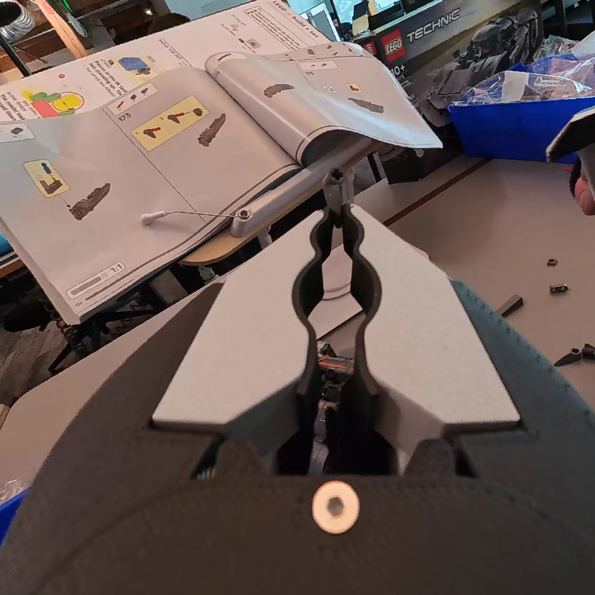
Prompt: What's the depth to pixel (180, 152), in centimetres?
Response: 38.8 centimetres

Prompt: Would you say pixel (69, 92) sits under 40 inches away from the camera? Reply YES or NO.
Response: YES

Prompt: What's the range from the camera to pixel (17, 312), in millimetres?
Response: 2048 millimetres

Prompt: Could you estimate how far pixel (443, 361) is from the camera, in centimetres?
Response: 7.3 centimetres

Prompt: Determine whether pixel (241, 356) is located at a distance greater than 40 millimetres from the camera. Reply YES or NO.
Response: YES

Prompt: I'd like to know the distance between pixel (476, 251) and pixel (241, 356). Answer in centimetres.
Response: 44.2 centimetres

